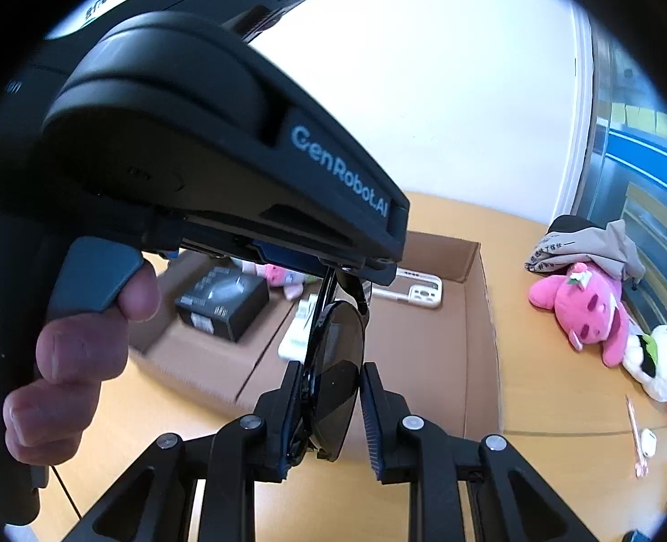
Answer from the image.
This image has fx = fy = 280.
**Can you tell how far the surface at 455,491 is from the camera? (in mm) Answer in a sentence.**
Seen from the camera, the surface at 455,491 lies at a depth of 44 millimetres.

**Is the surface at 182,319 nearer to the camera than the surface at 375,462, or the other way round? Answer in a sentence.**
In the depth comparison of the surface at 375,462 and the surface at 182,319, the closer one is the surface at 375,462.

**I'd like to know the distance between the surface at 548,368 and the surface at 375,462. (in mm) Answer in a sentence.**
Taking depth into account, the surface at 548,368 and the surface at 375,462 are 403 millimetres apart.

**For this image, determine the depth of the surface at 492,291. (in mm) Answer in a sentence.**
The distance from the camera to the surface at 492,291 is 461 millimetres.

**Quick one: depth of the surface at 548,368? (in mm) Answer in a sentence.**
From the look of it, the surface at 548,368 is 304 millimetres from the camera.

**Quick one: the surface at 457,111 or the surface at 280,406, which is farther out from the camera? Answer in a sentence.**
Between the surface at 457,111 and the surface at 280,406, the one that lies farther from the camera is the surface at 457,111.

